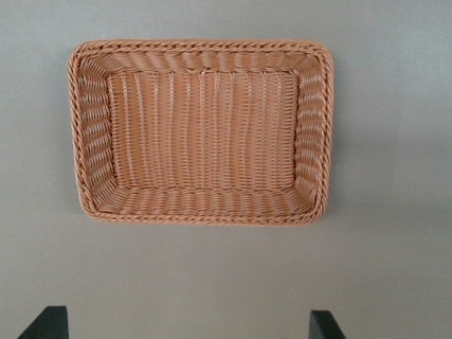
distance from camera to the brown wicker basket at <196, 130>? ~60.1 cm
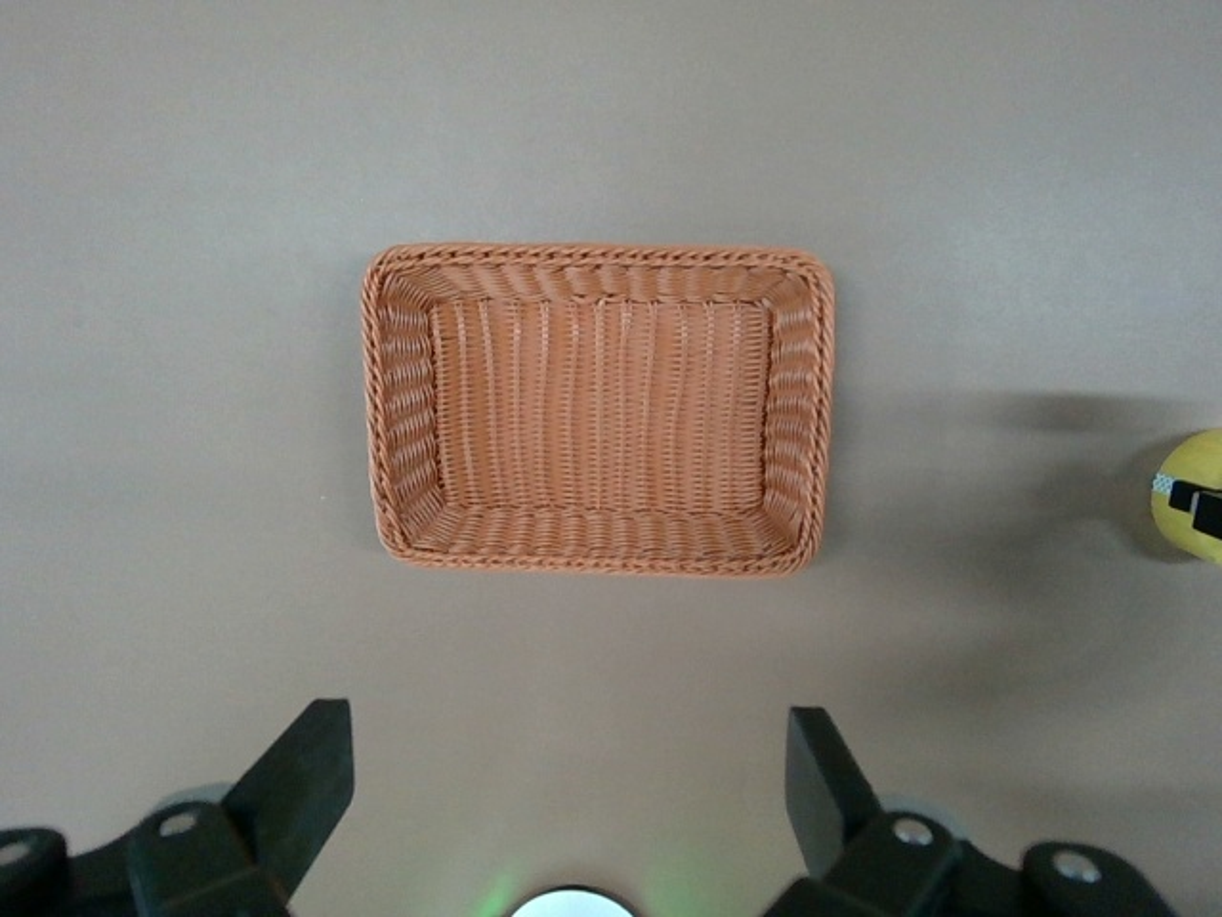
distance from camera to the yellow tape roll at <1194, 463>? ~57.9 cm
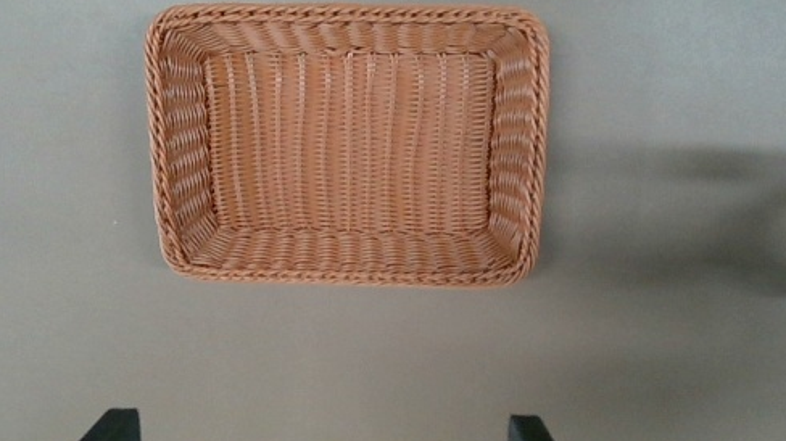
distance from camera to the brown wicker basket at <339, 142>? ~60.1 cm
